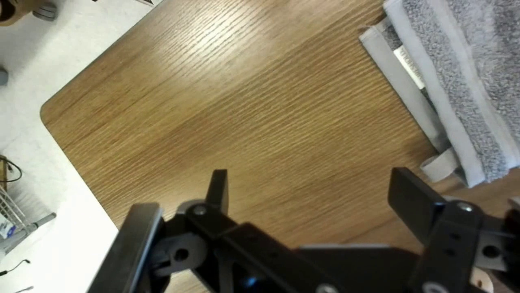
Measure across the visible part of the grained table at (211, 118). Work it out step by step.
Physical span ≈ 39.6 cm
Opposite edges: (41, 112), (417, 126)
Apparent span = √((417 - 41)² + (126 - 112)²) = 376 px
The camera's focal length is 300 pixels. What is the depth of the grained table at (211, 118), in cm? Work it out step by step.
Depth = focal length · physical span / apparent span = 300 · 39.6 / 376 = 31.6 cm
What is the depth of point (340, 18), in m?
0.255
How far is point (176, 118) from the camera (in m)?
0.308
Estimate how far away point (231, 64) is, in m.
0.283
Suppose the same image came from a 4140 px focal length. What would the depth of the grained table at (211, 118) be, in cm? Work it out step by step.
Depth = focal length · physical span / apparent span = 4140 · 39.6 / 376 = 436.0 cm
